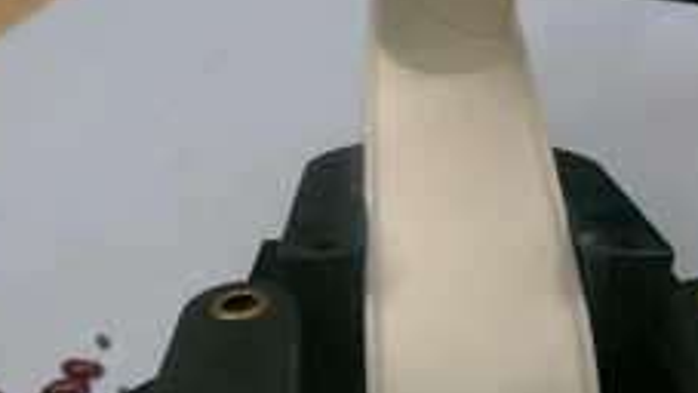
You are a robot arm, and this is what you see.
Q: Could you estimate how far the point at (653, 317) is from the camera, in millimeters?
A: From the viewpoint of this photo, the point at (653, 317) is 81 millimeters away.
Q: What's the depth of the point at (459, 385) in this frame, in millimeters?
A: In camera coordinates, the point at (459, 385) has a depth of 76 millimeters.
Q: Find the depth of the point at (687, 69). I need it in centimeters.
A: The point at (687, 69) lies at roughly 34.7 centimeters from the camera.
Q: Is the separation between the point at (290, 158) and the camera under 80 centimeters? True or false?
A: True.
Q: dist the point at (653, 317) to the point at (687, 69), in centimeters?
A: distance from the point at (653, 317) to the point at (687, 69) is roughly 31.3 centimeters
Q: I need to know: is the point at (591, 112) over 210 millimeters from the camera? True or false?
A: True.
